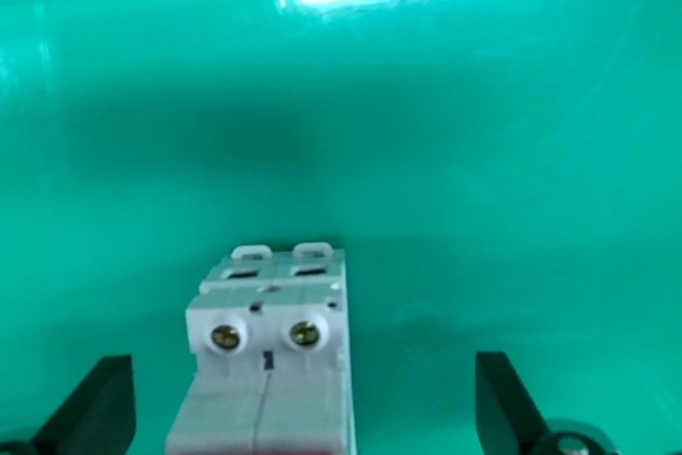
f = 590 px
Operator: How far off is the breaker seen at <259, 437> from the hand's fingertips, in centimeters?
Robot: 5.0
